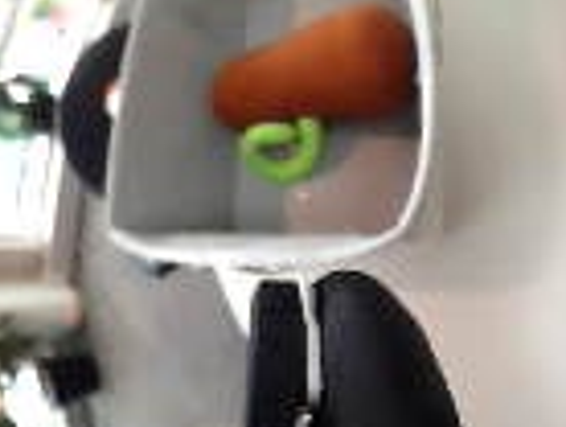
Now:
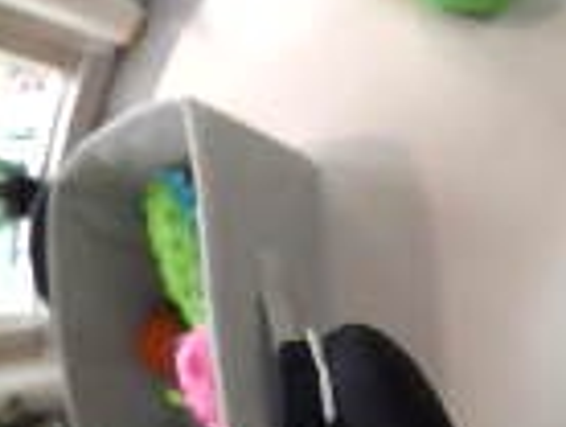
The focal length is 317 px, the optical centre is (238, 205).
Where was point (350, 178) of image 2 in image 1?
out of view
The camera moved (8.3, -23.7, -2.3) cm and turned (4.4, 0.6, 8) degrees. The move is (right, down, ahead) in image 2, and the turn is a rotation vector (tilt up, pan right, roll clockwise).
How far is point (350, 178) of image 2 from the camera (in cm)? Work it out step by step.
Match in image 1: out of view, so can't triangulate
Estimated depth ≈ 28.2 cm
